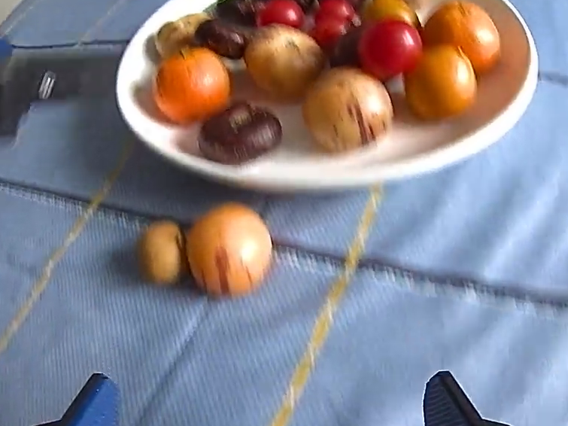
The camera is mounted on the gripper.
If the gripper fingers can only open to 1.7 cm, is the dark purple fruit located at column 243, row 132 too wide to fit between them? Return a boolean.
True
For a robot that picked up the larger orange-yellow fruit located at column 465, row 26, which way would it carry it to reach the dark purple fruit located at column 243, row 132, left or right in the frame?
Left
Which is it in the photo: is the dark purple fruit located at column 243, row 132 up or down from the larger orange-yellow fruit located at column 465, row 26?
Down
